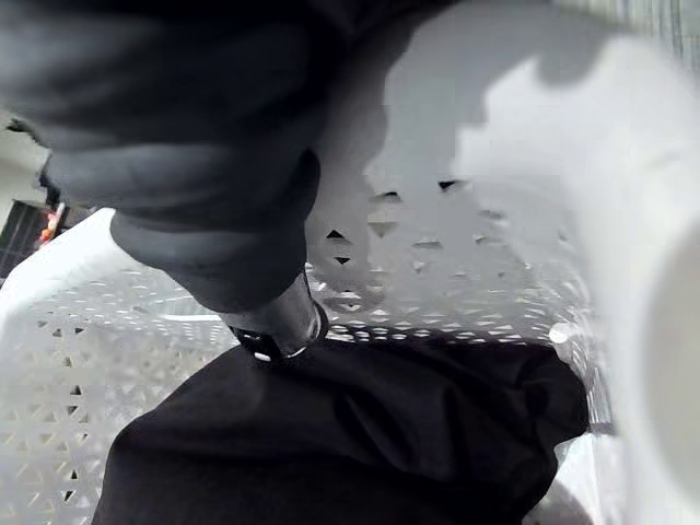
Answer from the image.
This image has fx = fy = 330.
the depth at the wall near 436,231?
about 9.0 cm
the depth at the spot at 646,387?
about 6.5 cm
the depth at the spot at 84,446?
about 19.6 cm
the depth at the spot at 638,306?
about 6.0 cm
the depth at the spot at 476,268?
about 10.4 cm
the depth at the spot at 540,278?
about 10.3 cm
